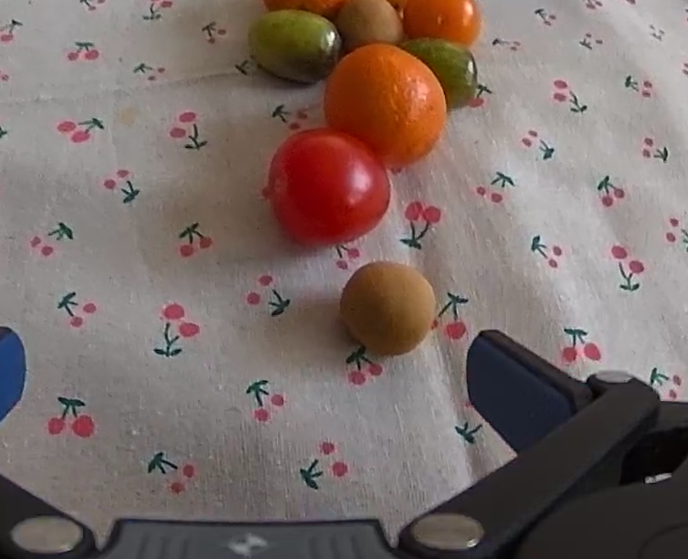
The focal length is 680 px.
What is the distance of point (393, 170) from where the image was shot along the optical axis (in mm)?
237

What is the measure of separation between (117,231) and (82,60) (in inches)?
3.64

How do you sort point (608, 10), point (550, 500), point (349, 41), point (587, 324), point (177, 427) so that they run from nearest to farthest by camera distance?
1. point (550, 500)
2. point (177, 427)
3. point (587, 324)
4. point (349, 41)
5. point (608, 10)

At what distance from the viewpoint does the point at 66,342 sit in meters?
0.196

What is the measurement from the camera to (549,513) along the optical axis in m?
0.072

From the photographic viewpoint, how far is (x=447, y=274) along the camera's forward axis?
222 mm

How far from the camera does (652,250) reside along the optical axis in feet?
0.766

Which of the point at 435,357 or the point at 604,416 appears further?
the point at 435,357

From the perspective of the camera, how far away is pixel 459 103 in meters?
0.250

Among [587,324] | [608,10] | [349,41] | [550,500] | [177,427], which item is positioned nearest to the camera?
[550,500]

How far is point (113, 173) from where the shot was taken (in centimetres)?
22.9

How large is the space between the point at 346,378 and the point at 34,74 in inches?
7.05

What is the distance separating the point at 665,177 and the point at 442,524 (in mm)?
228

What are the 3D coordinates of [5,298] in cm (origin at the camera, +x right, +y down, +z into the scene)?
(-10.9, 0.9, 20.1)

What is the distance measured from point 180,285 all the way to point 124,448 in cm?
5.6

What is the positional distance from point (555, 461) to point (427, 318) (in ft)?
0.395

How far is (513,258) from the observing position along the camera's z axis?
0.734ft

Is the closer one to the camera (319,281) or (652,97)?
(319,281)

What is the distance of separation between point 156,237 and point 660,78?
230mm

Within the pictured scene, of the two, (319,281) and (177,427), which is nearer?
(177,427)

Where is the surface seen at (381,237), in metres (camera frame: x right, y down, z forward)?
(0.013, -0.014, 0.229)

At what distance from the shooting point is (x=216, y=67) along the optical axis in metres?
0.260

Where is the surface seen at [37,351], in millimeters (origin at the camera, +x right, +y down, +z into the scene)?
(-93, 24, 194)
